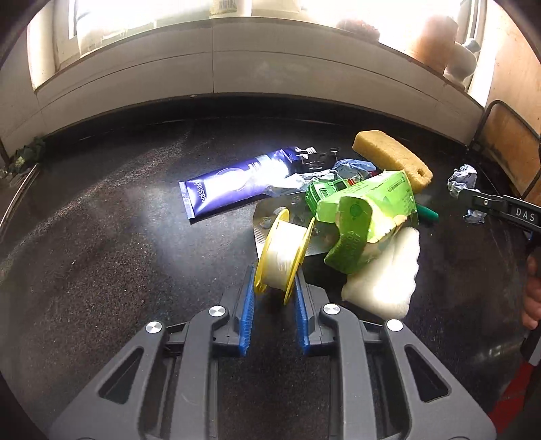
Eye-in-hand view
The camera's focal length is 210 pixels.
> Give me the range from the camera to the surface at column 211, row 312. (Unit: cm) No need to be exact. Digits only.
8
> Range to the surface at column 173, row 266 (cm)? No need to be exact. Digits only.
15
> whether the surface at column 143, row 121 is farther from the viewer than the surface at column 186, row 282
yes
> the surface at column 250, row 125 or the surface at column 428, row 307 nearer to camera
surface at column 428, row 307
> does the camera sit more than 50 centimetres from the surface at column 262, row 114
no
